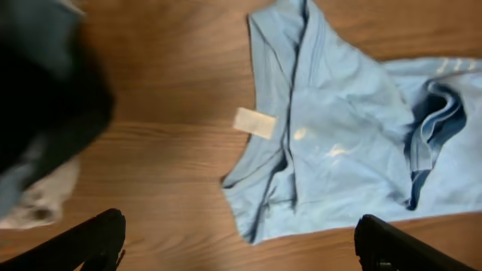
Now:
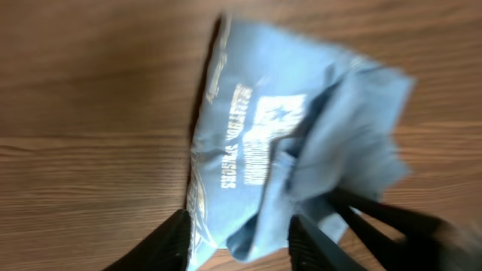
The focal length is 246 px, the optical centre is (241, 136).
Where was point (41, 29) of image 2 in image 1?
[197, 44]
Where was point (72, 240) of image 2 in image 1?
[184, 206]
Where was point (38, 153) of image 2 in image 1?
[175, 135]
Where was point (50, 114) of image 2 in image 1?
[189, 105]
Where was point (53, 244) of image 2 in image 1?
[169, 208]
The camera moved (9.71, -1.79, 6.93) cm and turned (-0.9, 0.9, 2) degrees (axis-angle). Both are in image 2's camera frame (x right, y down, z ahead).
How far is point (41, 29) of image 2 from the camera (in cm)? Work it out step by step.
Same point in image 1: (197, 44)
Lens distortion: small
Without the rotation = (197, 44) rotated by (0.9, -0.9, -2) degrees = (189, 41)
Parallax in x = 189 - 41 = 148 px
Pixels from centre = 189 - 241 = -52 px
Depth = (focal length * move right - pixels from centre * move ahead) / parallax = (246 * 9.71 - (-52) * 6.93) / 148 = (2388.66 - (-360.36)) / 148 = 2749.02 / 148 = 18.6 cm
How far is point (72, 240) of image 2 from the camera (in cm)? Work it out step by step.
Same point in image 1: (184, 206)
Lens distortion: small
Without the rotation = (184, 206) rotated by (0.9, -0.9, -2) degrees = (183, 204)
Parallax in x = 183 - 72 = 111 px
Pixels from centre = 183 - 241 = -58 px
Depth = (focal length * move right - pixels from centre * move ahead) / parallax = (246 * 9.71 - (-58) * 6.93) / 111 = (2388.66 - (-401.94)) / 111 = 2790.6 / 111 = 25.1 cm
